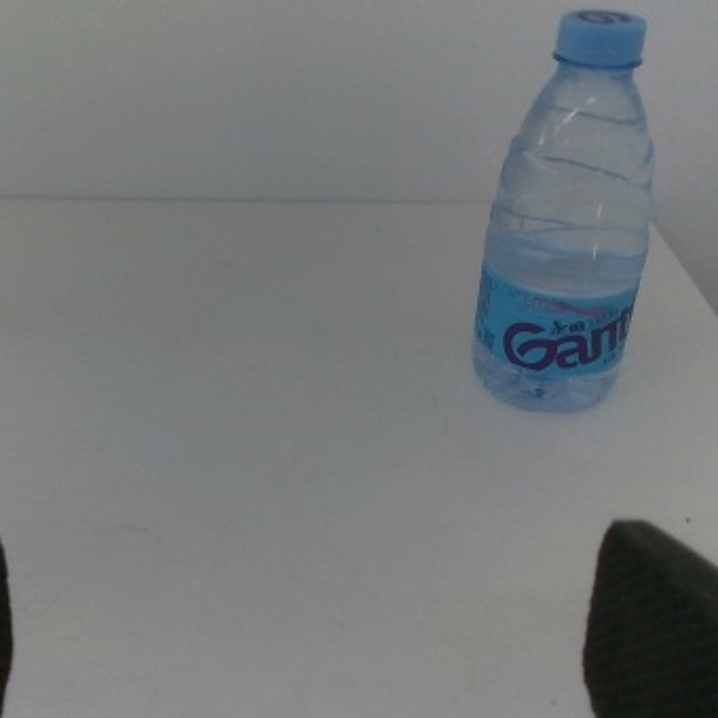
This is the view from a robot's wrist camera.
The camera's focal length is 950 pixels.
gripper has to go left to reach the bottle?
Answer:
no
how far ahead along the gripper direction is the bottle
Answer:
0.281 m
